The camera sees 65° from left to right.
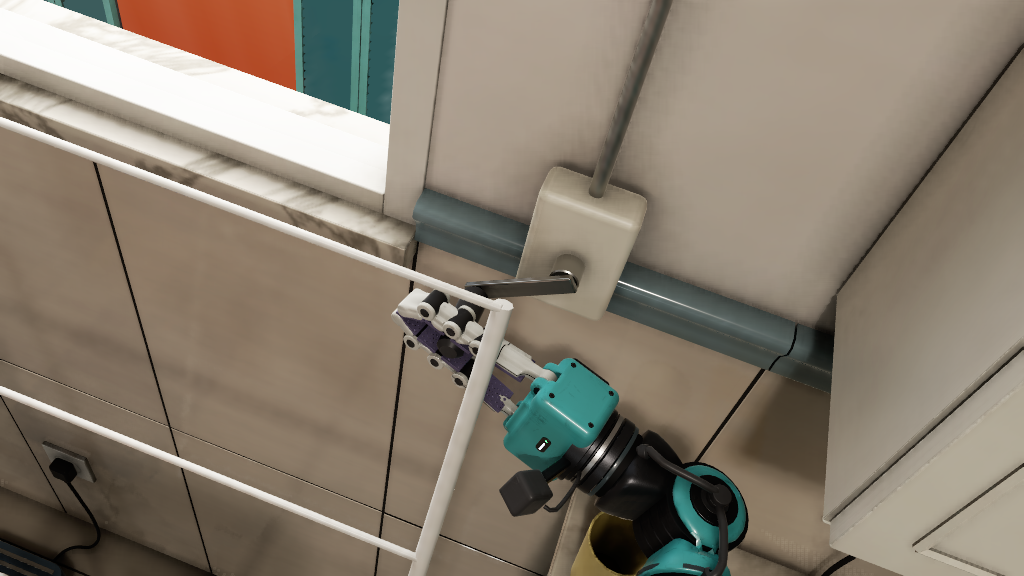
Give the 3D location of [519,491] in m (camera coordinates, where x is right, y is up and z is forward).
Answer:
(0.005, -0.135, 0.531)

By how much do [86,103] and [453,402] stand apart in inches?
18.51

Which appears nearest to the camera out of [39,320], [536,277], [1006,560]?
[1006,560]

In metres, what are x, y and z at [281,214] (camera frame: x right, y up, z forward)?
(-0.206, 0.066, 0.718)

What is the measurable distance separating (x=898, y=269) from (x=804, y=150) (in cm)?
10.1

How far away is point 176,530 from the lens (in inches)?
59.33

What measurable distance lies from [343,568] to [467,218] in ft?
3.012

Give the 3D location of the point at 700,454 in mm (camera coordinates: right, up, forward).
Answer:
(193, -171, 825)

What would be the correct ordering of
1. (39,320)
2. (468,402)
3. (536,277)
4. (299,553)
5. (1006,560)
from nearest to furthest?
1. (1006,560)
2. (468,402)
3. (536,277)
4. (39,320)
5. (299,553)

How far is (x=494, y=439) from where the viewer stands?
0.927 meters

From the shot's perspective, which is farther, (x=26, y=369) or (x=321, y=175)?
(x=26, y=369)

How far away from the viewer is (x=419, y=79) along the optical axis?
604 millimetres

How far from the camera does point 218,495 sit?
4.320 feet

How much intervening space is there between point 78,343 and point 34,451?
1.641 feet

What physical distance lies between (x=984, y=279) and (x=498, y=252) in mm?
379

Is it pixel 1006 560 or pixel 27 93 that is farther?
pixel 27 93

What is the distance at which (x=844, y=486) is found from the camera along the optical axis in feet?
1.558

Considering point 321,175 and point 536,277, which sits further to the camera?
point 321,175

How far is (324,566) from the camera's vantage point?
4.570 feet

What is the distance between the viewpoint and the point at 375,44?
4.598 metres

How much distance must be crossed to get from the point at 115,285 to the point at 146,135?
0.293 metres

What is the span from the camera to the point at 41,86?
2.444 ft

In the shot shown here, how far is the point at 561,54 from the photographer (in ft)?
1.824
